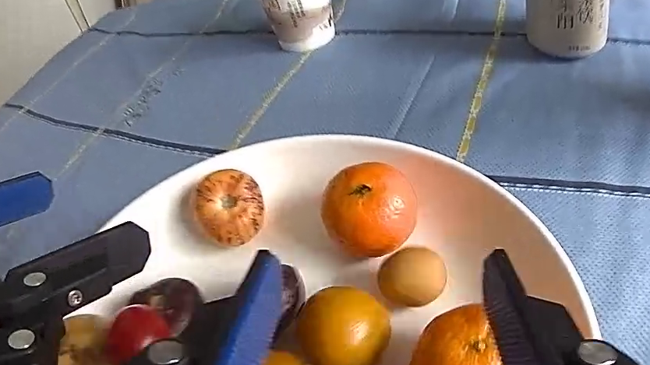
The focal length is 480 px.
**Question:** Measured lengthwise in real life, which is shorter, the small tan fruit at x=413, y=275 or the paper cup?
**Answer:** The small tan fruit.

**Question:** Relative to the paper cup, is the white plate at x=496, y=216 closer to or farther from the camera?
**Answer:** Closer.

**Question:** Toward the small tan fruit at x=413, y=275: does the paper cup go closer to the camera or farther from the camera?
**Answer:** Closer.

**Question:** To reach the paper cup, does the small tan fruit at x=413, y=275 need to go left or right, judging by the image?
**Answer:** Left.

**Question:** Getting the white plate at x=496, y=216 to the paper cup means moving it which way on screen, right or left?
**Answer:** Left.

**Question:** In this wrist-camera shot, is the paper cup to the right or the left of the big orange at x=456, y=364?
**Answer:** Left.

**Question:** To reach the big orange at x=456, y=364 in this image, which way should the small tan fruit at x=413, y=275 go vertically?
**Answer:** Down.

